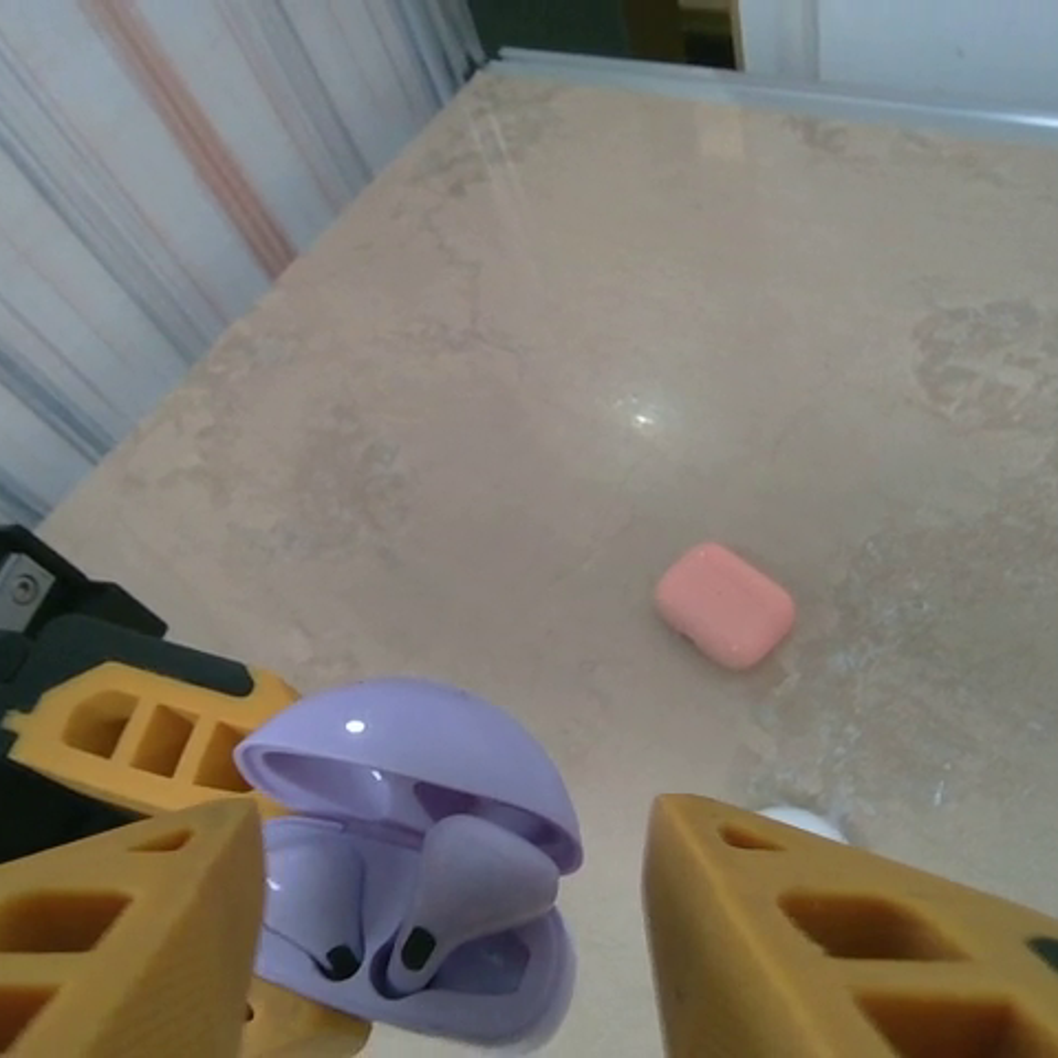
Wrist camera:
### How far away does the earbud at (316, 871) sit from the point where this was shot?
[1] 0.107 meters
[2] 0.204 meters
[1] 0.107 meters

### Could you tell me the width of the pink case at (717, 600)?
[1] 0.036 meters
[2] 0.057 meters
[2] 0.057 meters

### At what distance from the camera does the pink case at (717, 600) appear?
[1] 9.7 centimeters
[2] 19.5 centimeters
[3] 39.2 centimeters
[3] 39.2 centimeters

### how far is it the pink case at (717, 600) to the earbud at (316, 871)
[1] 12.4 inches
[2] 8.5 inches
[1] 12.4 inches

